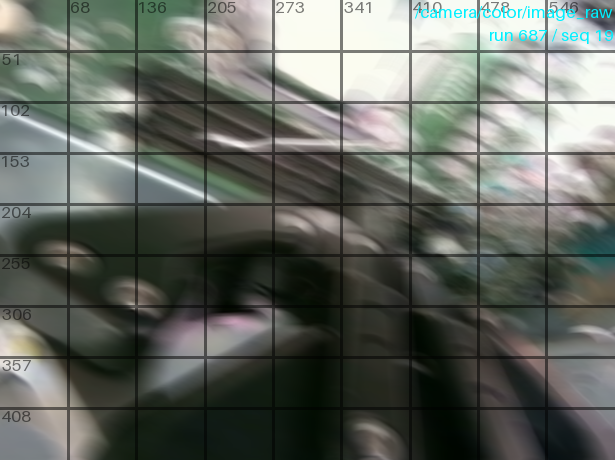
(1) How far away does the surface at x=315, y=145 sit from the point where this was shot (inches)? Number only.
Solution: 8.0
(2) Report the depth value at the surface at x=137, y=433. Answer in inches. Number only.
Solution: 2.3
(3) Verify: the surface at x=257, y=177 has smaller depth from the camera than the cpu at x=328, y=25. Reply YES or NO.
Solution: NO
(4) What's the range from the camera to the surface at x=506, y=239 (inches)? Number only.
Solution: 9.0
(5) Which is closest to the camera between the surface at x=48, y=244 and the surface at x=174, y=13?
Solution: surface at x=48, y=244
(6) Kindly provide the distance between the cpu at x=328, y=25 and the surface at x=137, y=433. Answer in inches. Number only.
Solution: 5.8
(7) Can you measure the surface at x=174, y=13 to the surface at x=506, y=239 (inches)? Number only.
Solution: 7.0
